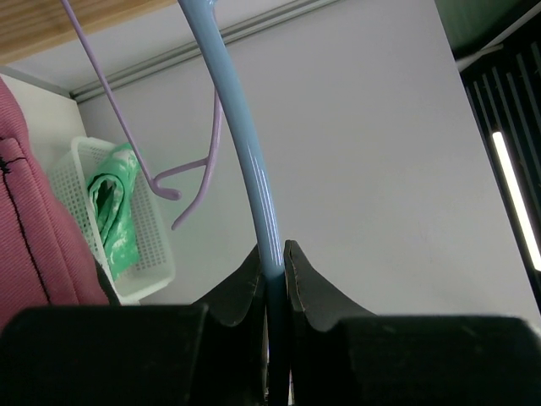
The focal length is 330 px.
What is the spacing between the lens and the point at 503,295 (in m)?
0.767

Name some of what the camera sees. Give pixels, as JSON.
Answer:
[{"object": "hanger", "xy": [247, 161]}]

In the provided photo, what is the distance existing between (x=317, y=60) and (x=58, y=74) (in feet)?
2.012

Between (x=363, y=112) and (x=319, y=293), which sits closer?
(x=319, y=293)

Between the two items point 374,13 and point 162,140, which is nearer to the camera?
point 374,13

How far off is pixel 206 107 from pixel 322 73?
304 millimetres

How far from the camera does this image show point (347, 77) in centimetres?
79.5

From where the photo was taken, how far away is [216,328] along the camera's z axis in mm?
37

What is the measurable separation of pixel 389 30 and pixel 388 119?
0.693 feet

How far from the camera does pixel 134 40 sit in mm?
735

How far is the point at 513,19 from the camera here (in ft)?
6.499

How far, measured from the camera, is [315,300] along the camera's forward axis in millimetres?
80

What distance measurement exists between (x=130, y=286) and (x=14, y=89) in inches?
18.64

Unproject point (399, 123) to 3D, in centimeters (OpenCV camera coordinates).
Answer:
(29.7, -18.9, 78.3)

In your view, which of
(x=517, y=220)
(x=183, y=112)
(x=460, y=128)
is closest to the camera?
(x=460, y=128)

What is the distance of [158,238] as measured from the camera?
0.862 metres

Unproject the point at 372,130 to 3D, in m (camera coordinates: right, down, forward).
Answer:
(0.234, -0.175, 0.791)

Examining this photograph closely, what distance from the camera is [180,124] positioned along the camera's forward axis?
0.863 meters
